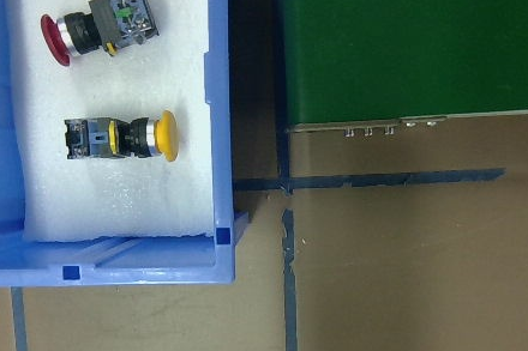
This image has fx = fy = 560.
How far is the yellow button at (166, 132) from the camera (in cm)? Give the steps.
Physical size: about 3.6 cm
Edges: (166, 110), (166, 158)
Apparent size = 158 - 110 = 48 px
Distance from the camera = focal length * physical size / apparent size = 560 * 3.6 / 48 = 42.0 cm
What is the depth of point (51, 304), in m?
0.495
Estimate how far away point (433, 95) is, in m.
0.399
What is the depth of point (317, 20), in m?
0.395
